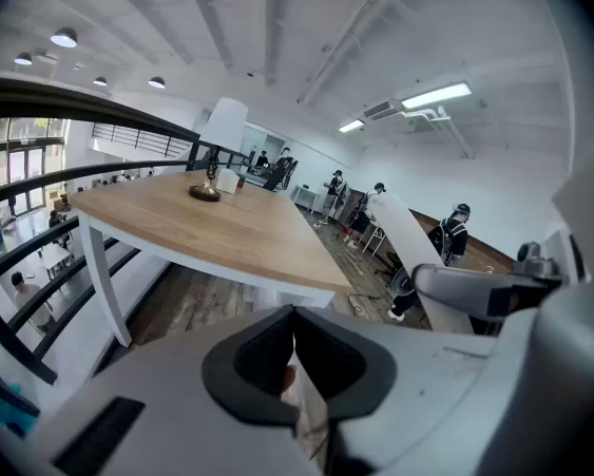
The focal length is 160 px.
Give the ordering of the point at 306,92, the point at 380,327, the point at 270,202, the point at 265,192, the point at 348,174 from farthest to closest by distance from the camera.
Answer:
the point at 348,174 → the point at 306,92 → the point at 265,192 → the point at 270,202 → the point at 380,327

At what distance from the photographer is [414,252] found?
12.5cm

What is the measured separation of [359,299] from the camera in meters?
1.869

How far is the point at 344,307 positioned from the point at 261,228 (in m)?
1.471

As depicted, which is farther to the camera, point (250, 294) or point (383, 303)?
point (383, 303)

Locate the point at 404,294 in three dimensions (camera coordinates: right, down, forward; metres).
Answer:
(1.320, 0.708, 1.723)

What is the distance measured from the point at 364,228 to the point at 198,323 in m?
3.594

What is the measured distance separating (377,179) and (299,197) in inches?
99.33

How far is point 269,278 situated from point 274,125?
554.0 centimetres

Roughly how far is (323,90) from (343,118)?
3.998 feet

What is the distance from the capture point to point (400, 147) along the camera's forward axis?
11.726ft

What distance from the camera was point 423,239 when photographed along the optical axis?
0.410 ft

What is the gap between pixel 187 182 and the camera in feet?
2.172

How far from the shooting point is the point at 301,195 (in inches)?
206.34

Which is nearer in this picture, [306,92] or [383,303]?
[383,303]

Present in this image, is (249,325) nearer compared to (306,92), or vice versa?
(249,325)

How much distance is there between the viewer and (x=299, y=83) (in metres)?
3.361

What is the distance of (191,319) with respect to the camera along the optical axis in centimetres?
81.3

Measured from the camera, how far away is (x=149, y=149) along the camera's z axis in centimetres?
315.7

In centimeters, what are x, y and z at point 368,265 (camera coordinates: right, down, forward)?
(146.1, 56.7, 311.0)

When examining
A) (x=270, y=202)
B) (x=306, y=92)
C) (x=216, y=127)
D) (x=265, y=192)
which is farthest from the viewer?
(x=306, y=92)

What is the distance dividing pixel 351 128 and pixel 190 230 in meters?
4.725

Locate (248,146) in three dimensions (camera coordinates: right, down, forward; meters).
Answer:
(-1.604, -3.075, 4.690)
